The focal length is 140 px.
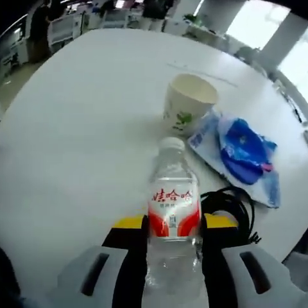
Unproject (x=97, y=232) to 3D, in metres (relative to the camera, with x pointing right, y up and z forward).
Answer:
(-0.069, -0.090, 0.130)

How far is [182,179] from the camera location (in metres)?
0.094

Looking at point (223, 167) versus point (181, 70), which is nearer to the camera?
point (223, 167)

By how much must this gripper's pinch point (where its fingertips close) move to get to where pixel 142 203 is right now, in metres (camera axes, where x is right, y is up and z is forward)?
(-0.026, -0.006, 0.035)

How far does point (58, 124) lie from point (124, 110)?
121mm

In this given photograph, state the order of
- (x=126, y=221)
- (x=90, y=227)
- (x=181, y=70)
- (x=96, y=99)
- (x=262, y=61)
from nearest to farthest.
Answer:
(x=126, y=221) → (x=90, y=227) → (x=96, y=99) → (x=181, y=70) → (x=262, y=61)

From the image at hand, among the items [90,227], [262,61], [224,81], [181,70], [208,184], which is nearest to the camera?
[90,227]

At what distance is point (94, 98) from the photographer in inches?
8.89

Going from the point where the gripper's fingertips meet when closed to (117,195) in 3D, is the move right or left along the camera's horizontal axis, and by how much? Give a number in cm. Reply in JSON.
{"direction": "left", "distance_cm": 5.7}

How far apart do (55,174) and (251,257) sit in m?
0.217

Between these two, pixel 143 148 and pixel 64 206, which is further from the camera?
pixel 143 148

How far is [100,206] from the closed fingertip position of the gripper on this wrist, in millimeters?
81

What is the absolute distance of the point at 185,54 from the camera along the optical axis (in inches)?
17.25

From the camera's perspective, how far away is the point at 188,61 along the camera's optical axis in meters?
0.398

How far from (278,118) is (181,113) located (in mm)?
543

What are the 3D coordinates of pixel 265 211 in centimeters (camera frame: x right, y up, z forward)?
(20.7, -10.9, 17.5)

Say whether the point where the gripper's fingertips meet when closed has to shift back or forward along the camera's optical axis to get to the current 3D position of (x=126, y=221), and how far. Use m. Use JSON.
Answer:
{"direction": "back", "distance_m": 0.029}

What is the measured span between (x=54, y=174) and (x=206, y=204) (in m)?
0.209

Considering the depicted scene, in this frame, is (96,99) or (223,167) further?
(96,99)

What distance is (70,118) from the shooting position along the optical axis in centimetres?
19.6

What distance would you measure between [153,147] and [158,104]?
9.7 cm

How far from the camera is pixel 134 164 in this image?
180mm

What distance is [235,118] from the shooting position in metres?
0.181

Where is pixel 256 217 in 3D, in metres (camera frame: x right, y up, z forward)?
(0.175, -0.111, 0.168)

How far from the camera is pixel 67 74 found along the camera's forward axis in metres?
0.256

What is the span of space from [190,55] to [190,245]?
2.044 feet

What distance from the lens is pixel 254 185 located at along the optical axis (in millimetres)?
190
